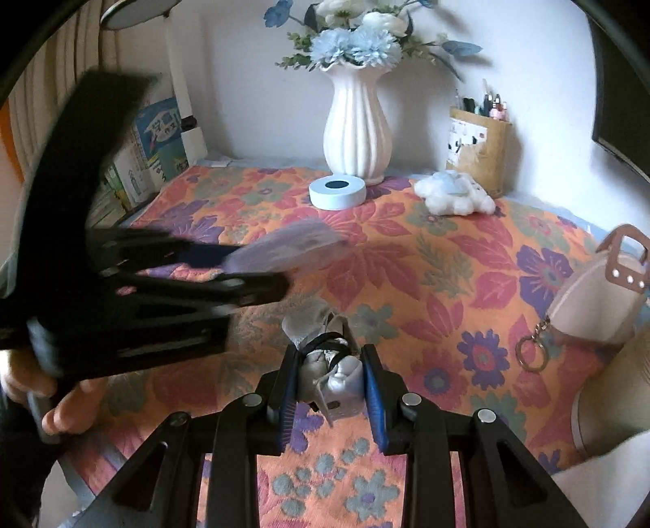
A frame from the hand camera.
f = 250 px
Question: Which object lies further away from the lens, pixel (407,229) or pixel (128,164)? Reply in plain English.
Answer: Pixel (128,164) is further away.

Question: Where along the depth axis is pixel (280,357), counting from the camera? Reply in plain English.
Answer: It's roughly 15.3 cm from the lens.

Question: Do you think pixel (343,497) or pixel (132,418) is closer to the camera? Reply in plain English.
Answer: Going with pixel (343,497).

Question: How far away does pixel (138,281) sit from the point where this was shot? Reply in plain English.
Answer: It's about 8.4 cm away.

